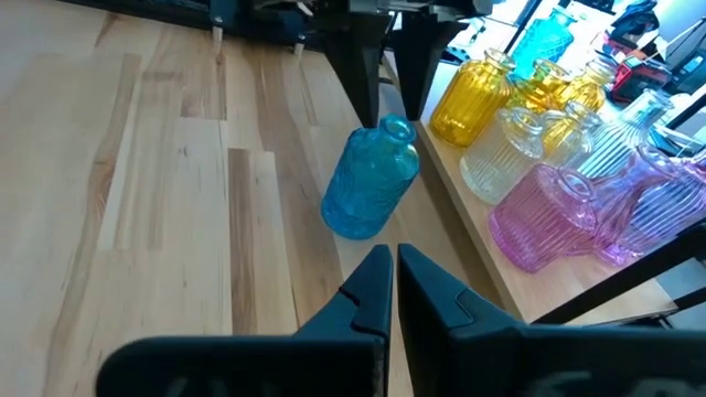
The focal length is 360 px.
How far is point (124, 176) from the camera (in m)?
0.287
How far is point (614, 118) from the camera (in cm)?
34.5
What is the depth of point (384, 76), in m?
0.540
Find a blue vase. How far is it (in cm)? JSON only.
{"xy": [376, 171], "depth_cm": 26.1}
